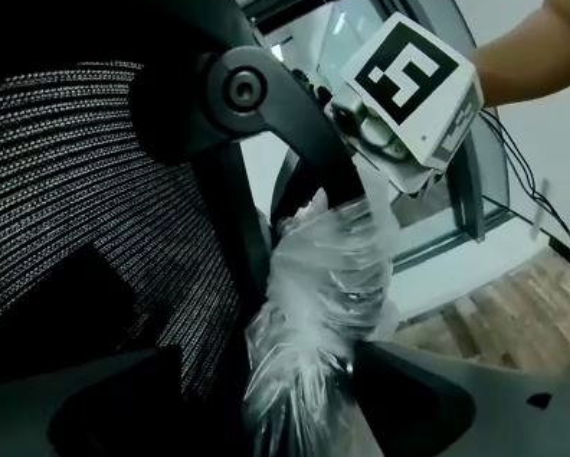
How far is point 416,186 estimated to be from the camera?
14.2 centimetres

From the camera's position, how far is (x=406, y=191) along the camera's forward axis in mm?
147

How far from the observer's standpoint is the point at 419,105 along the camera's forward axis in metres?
0.108

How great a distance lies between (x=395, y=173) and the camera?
0.495 ft

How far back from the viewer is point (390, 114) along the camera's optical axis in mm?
125

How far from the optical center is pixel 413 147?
118 millimetres

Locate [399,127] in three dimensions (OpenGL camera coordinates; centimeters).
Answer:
(7.2, 6.3, -12.2)

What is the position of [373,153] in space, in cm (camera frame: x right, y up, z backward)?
(6.9, 5.8, -15.9)

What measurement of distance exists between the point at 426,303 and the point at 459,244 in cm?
51.3

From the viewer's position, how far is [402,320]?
107.8cm

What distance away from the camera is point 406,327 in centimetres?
104.0
